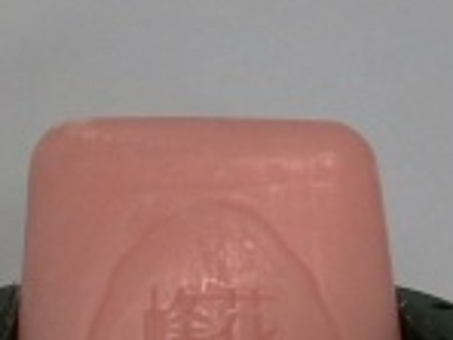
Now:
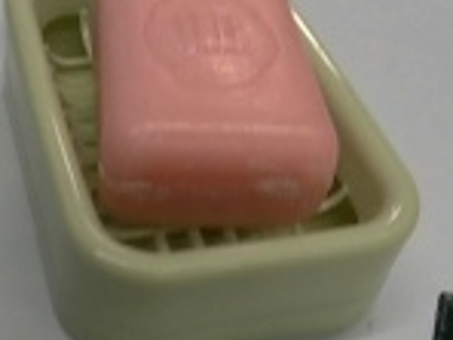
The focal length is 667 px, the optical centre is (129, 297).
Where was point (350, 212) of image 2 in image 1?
out of view
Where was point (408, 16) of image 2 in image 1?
out of view
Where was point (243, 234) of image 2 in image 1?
out of view
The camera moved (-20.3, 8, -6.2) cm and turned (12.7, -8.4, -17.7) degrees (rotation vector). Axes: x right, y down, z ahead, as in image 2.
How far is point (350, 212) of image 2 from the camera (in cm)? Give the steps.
Same point in image 1: out of view, so can't triangulate
Estimated depth ≈ 16.8 cm
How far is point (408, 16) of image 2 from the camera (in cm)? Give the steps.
Same point in image 1: out of view, so can't triangulate
Estimated depth ≈ 25.9 cm
